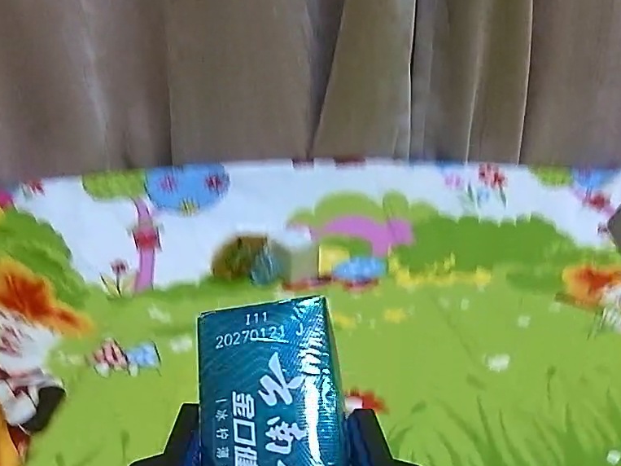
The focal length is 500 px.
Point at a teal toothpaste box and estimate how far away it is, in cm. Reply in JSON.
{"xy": [275, 459], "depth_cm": 9.6}
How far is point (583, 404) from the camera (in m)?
0.316
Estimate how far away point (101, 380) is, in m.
0.368
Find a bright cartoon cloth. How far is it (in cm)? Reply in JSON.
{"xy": [487, 418], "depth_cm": 31.7}
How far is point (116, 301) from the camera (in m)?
0.467
